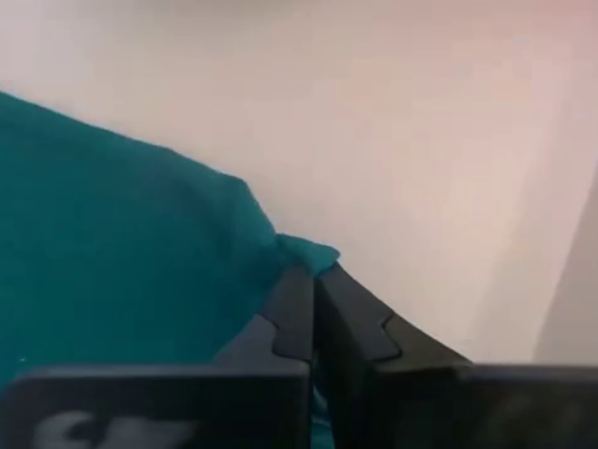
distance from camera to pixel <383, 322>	2.9 in.
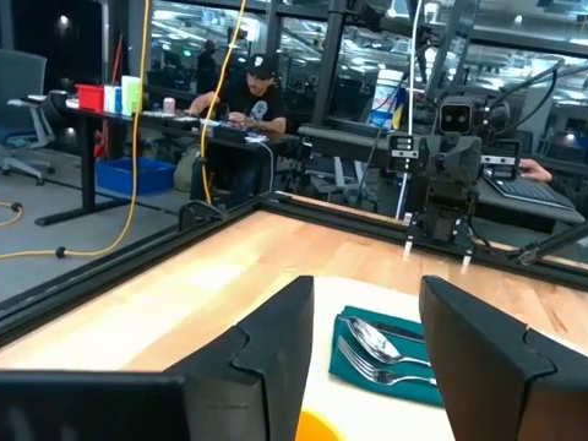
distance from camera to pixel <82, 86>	100.2 in.
